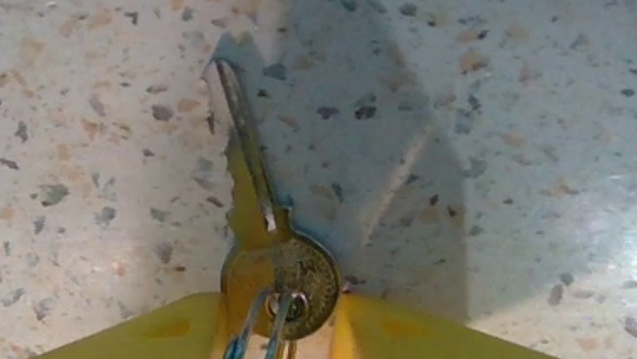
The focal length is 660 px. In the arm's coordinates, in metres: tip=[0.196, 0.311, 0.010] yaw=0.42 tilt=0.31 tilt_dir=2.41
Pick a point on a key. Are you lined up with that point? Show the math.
Key: at (246, 171)
Spot straight below the gripper: (286, 329)
Error right in the picture: about -0.005 m
Error up in the picture: about 0.023 m
Picture right, in the arm's axes = (cos(yaw), sin(yaw)) = (cos(0.42), sin(0.42)) = (0.913, 0.408)
Picture up, in the arm's axes = (-sin(yaw), cos(yaw)) = (-0.408, 0.913)
Move = error right * picture right + error up * picture up = -0.005 * (0.913, 0.408) + 0.023 * (-0.408, 0.913) = (-0.014, 0.019) m
Goal = tip + move = (0.196, 0.311) + (-0.014, 0.019) = (0.182, 0.330) m
Distance to move = sqrt((-0.014)^2 + 0.019^2) = 0.024 m
Lined up (within 0.02 m)? 0.024 >= 0.02, so no
